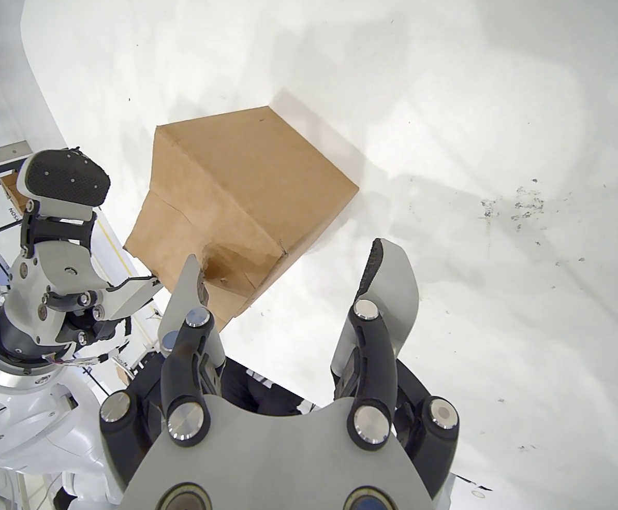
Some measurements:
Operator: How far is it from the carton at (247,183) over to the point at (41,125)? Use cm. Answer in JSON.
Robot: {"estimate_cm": 343.4}
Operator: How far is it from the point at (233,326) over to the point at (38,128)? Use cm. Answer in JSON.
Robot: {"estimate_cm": 340.3}
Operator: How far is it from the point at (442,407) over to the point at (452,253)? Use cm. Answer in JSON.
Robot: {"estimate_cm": 9.3}
